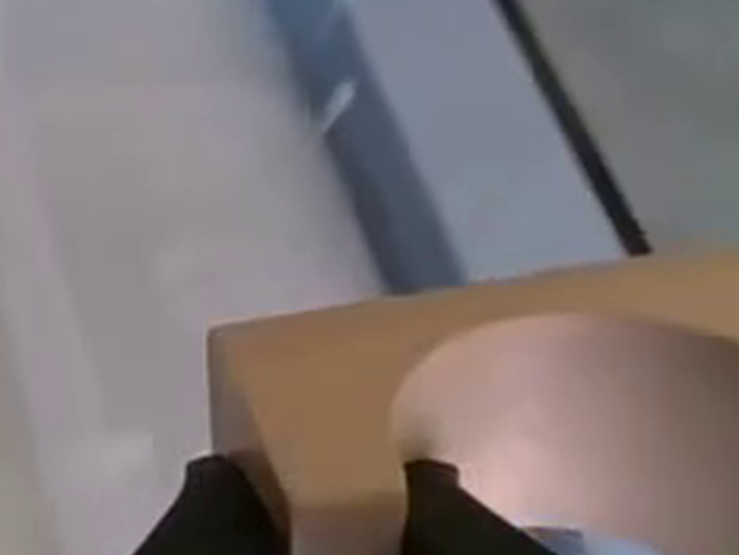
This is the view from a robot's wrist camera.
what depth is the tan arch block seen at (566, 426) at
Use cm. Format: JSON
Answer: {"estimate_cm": 12.0}
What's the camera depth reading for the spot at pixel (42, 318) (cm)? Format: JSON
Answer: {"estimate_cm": 26.6}
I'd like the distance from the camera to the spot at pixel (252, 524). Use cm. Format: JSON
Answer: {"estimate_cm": 9.0}
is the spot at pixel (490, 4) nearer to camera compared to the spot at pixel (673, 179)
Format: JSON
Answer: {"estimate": true}
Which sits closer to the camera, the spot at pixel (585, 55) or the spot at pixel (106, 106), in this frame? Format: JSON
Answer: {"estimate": "spot at pixel (106, 106)"}
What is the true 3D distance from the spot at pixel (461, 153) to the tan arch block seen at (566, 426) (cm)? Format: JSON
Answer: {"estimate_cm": 21.2}
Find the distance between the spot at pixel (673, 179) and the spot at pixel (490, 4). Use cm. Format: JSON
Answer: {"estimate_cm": 179.6}
